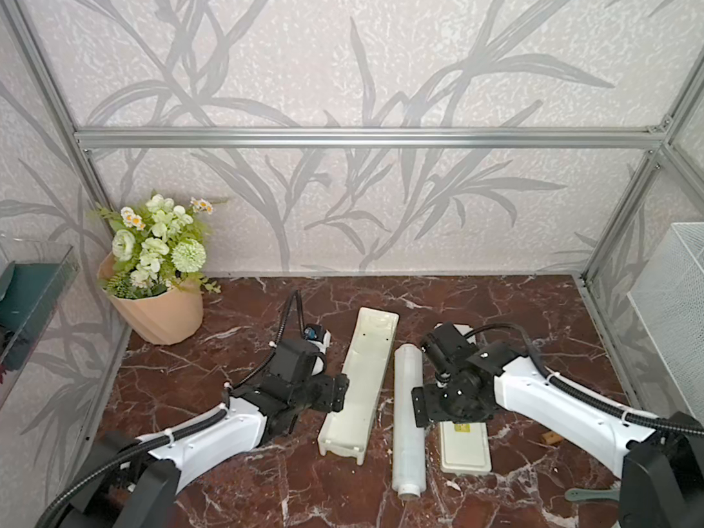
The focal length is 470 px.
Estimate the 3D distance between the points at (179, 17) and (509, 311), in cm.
92.0
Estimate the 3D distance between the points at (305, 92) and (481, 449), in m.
0.762
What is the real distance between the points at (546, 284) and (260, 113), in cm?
80.2
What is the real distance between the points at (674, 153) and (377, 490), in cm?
87.8
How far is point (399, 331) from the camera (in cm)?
111.3
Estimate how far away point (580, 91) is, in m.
0.919
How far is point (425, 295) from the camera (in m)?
1.197
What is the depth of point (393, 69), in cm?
88.4
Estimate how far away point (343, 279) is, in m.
1.235
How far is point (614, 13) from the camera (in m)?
0.814
